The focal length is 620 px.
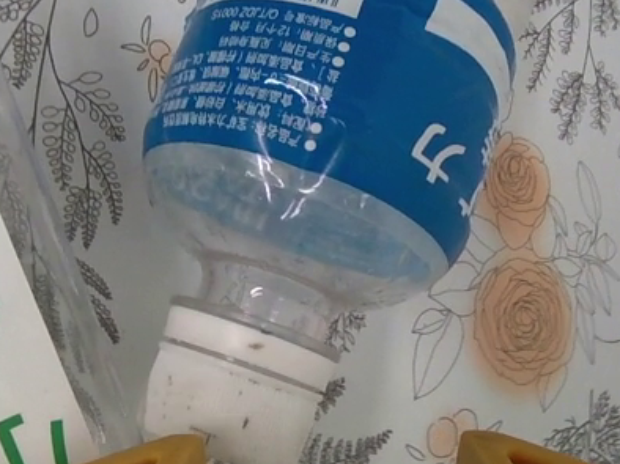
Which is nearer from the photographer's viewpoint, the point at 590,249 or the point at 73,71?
the point at 73,71

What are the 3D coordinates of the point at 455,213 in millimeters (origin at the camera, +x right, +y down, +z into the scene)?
(24, -3, 102)

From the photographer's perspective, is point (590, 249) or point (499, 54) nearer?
point (499, 54)

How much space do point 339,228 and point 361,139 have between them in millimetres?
15

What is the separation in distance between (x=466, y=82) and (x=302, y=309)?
0.05 meters

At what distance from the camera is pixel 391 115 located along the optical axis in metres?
0.09

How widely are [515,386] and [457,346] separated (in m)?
0.02

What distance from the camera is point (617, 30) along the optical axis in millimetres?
214

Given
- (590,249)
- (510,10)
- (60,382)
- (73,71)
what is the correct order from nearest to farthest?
(60,382), (510,10), (73,71), (590,249)

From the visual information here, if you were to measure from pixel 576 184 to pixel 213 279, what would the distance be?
0.461 feet

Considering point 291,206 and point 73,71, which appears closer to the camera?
point 291,206

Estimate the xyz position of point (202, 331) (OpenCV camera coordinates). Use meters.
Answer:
(-0.017, 0.016, 0.101)

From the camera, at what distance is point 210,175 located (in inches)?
3.77

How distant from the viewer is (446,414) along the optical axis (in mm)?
167

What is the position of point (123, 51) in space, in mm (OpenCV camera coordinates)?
(-42, -41, 141)

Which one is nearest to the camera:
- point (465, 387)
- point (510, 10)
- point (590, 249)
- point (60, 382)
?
point (60, 382)

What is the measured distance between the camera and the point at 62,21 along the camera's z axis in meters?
0.14

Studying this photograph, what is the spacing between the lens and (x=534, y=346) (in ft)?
0.60

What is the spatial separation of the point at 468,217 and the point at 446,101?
21 mm

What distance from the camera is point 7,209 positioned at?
12.7 cm

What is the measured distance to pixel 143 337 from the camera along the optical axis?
136mm

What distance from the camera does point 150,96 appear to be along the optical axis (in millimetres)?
142
